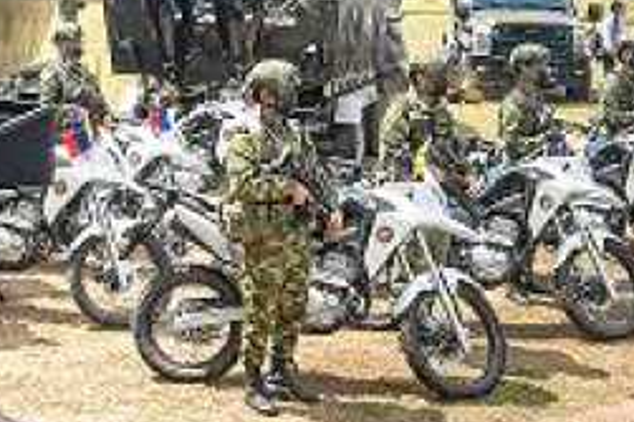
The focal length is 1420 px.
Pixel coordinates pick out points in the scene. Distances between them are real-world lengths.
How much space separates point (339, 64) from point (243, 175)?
6817 millimetres

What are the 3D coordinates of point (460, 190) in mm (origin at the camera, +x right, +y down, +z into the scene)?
(818, -114, 8074)

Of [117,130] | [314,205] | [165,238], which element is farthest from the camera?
[117,130]

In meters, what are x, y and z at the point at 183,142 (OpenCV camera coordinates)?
(-0.90, -0.46, 9.58)

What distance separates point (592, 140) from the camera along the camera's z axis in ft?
32.4

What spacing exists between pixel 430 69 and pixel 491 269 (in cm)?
119

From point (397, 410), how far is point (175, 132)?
3.57m

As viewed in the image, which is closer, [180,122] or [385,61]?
[180,122]

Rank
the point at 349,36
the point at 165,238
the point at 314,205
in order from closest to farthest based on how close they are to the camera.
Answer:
the point at 314,205 → the point at 165,238 → the point at 349,36

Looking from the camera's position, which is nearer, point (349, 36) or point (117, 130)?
point (117, 130)

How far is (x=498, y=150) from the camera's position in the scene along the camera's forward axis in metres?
8.99

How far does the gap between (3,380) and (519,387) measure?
2.43 m

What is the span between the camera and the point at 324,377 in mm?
6825

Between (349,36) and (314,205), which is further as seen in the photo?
(349,36)

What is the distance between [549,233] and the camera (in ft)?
26.0

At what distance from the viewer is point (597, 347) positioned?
7429 mm

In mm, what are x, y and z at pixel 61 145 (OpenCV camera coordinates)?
(-1572, -403, 8812)

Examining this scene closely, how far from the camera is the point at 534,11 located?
1897 cm

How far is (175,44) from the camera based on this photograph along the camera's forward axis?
497 inches

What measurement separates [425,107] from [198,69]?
4920 millimetres

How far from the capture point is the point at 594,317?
753 cm

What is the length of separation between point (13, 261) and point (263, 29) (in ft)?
14.7

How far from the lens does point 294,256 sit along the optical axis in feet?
20.3
